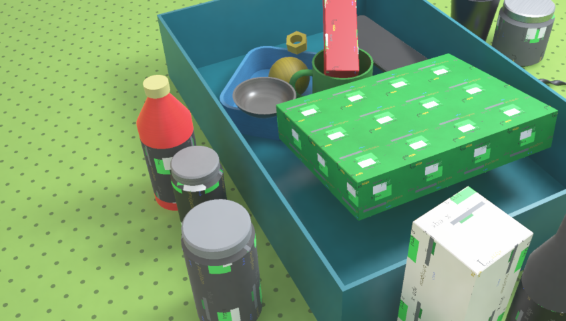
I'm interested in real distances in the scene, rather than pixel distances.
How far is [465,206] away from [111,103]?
2.175 feet

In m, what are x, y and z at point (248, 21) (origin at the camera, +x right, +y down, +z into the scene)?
(-0.060, -0.241, 1.058)

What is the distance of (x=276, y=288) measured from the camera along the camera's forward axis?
2.374 ft

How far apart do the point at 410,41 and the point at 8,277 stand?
2.384 feet

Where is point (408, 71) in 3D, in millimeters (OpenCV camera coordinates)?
(179, -126, 865)

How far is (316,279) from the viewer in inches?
25.26

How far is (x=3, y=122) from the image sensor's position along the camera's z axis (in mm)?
982

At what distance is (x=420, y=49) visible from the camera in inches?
40.62

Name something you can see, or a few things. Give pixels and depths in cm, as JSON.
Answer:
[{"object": "nut", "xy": [296, 38], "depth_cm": 101.8}, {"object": "jar", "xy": [196, 178], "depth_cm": 70.7}]

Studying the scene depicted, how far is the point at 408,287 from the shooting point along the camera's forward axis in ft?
1.900

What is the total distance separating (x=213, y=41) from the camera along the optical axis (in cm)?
105.1

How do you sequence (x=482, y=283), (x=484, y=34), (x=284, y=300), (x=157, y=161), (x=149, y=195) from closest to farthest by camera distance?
(x=482, y=283), (x=284, y=300), (x=157, y=161), (x=149, y=195), (x=484, y=34)

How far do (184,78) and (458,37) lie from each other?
426mm

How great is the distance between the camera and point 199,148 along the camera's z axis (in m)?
0.742

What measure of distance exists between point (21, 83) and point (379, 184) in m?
0.705

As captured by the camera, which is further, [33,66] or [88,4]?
[88,4]

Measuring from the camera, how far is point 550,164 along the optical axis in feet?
2.734

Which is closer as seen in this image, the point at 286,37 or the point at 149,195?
the point at 149,195
